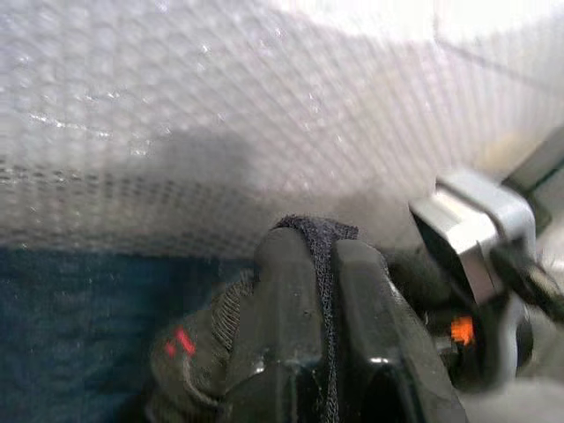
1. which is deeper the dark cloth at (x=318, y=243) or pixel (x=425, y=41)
Pixel (x=425, y=41).
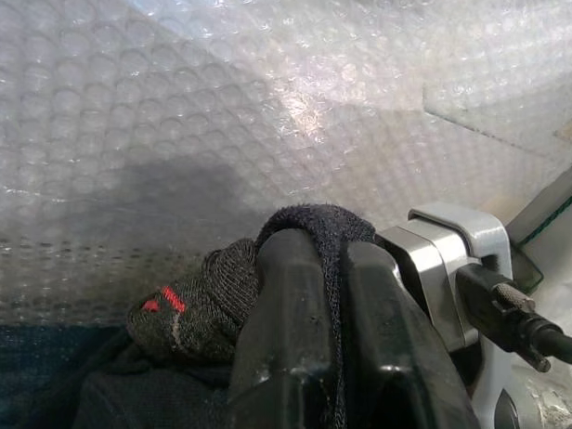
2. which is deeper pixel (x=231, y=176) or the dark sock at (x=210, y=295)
Pixel (x=231, y=176).
